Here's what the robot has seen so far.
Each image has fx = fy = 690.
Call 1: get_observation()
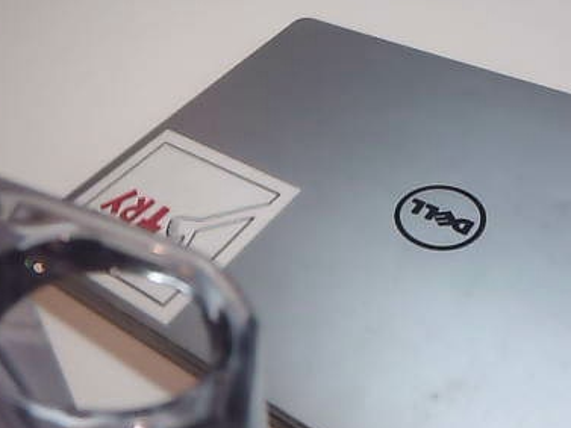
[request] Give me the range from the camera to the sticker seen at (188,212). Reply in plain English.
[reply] The range from the camera to the sticker seen at (188,212) is 0.322 metres.
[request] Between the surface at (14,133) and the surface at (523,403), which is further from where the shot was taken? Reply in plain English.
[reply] Of the surface at (523,403) and the surface at (14,133), the more distant from the viewpoint is the surface at (14,133).
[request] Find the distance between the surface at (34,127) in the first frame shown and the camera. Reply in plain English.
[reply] The surface at (34,127) in the first frame shown has a depth from the camera of 0.419 metres.
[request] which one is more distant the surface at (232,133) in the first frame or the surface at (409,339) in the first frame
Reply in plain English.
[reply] From the camera's viewpoint, the farther of the surface at (232,133) in the first frame and the surface at (409,339) in the first frame is the surface at (232,133) in the first frame.
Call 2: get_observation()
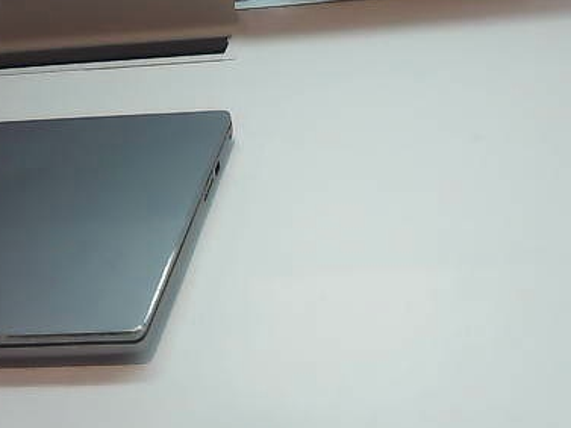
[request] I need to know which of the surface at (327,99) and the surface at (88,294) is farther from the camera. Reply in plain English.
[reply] In terms of distance to the camera, between the surface at (327,99) and the surface at (88,294) the larger belongs to the surface at (327,99).
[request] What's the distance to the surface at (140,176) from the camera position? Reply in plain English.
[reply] Looking through the camera, the surface at (140,176) is about 0.427 metres away.
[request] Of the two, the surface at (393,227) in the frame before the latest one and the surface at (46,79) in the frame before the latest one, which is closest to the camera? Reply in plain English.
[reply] Of the surface at (393,227) in the frame before the latest one and the surface at (46,79) in the frame before the latest one, the one in front from the camera's view is the surface at (393,227) in the frame before the latest one.
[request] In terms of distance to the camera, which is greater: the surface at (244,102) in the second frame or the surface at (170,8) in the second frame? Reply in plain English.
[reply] Of the surface at (244,102) in the second frame and the surface at (170,8) in the second frame, the camera is farther from the surface at (170,8) in the second frame.
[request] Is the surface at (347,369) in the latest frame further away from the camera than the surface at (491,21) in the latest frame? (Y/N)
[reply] N
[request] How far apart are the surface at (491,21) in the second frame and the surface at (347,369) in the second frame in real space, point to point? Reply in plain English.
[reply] The segment joining the surface at (491,21) in the second frame and the surface at (347,369) in the second frame has a length of 0.459 metres.
